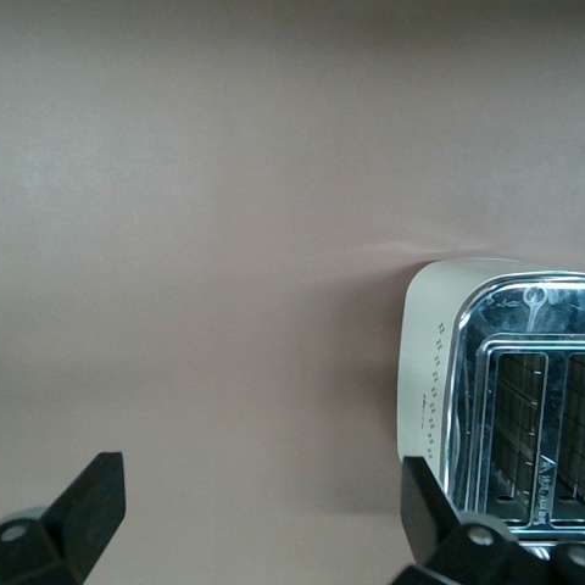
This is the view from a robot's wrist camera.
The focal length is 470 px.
The toaster lies to the gripper's right.
Ignoring sideways offset, the toaster is ahead of the fingertips along the gripper's pointing direction by 7.7 in.
